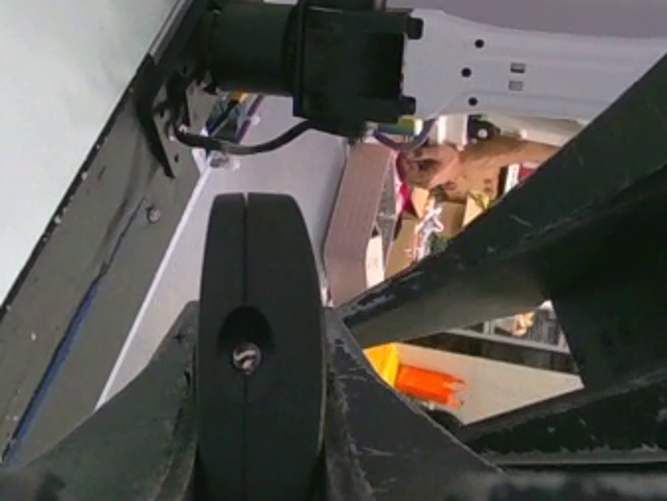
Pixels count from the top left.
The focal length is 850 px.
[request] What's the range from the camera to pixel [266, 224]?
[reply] 9.5 cm
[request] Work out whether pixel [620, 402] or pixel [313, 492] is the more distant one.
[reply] Pixel [620, 402]
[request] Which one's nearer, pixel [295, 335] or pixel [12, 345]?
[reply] Pixel [295, 335]
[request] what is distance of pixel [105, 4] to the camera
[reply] 45.6 cm
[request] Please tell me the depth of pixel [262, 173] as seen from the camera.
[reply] 75.0 cm
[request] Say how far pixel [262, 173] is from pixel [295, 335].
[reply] 66.7 cm
